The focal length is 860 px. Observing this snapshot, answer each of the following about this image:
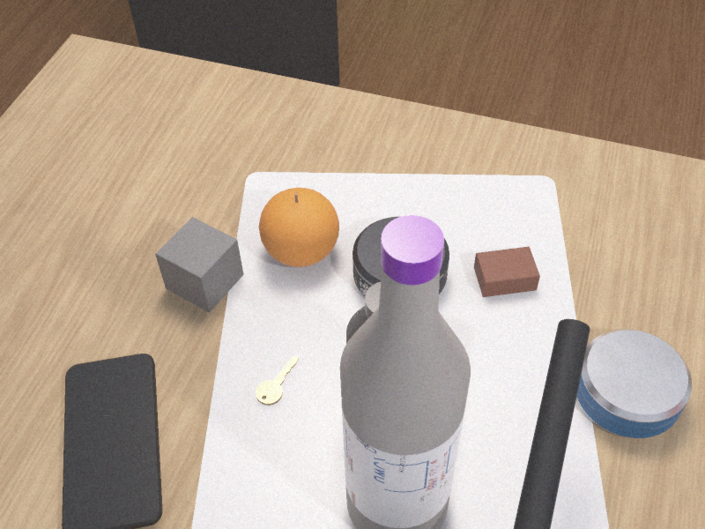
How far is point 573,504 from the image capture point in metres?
0.641

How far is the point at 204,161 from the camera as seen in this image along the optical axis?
2.871ft

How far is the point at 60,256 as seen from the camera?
0.800 m

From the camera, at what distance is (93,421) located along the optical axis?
682 mm

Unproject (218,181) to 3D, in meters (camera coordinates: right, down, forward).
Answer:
(-0.133, -0.083, 0.858)

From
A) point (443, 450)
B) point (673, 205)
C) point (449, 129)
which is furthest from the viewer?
point (449, 129)

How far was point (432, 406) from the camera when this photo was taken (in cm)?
47.4

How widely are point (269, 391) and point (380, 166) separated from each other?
0.911ft

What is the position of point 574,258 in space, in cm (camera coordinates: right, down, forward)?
(20.3, -0.5, 78.8)

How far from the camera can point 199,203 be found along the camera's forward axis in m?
0.839

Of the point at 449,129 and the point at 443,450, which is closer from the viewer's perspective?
the point at 443,450

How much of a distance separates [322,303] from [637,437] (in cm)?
28.3

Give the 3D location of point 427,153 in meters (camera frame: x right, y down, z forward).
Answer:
(0.077, -0.113, 0.877)

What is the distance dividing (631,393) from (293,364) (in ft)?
0.884

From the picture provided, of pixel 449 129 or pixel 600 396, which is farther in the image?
pixel 449 129

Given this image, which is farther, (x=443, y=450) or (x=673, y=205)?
(x=673, y=205)

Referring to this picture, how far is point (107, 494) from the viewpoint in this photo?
25.34 inches

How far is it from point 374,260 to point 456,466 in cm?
19.0

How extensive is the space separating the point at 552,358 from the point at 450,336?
0.142 metres

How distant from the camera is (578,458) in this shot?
0.665 metres

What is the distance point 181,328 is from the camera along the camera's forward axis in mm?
747

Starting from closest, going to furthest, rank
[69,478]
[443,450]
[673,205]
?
[443,450], [69,478], [673,205]

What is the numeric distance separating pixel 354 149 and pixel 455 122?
112 mm
